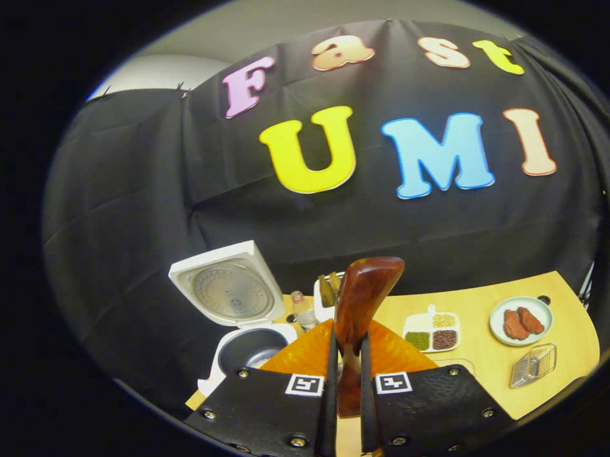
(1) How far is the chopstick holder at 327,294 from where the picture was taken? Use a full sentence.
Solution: The distance from the camera to the chopstick holder at 327,294 comes out to 19.3 inches.
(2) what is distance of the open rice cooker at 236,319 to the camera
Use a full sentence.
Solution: From where the picture was taken, the open rice cooker at 236,319 is about 18.0 inches away.
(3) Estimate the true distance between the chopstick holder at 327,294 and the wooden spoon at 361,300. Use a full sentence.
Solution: From the chopstick holder at 327,294 to the wooden spoon at 361,300 it is 17.0 inches.
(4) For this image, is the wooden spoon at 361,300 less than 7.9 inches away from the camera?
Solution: yes
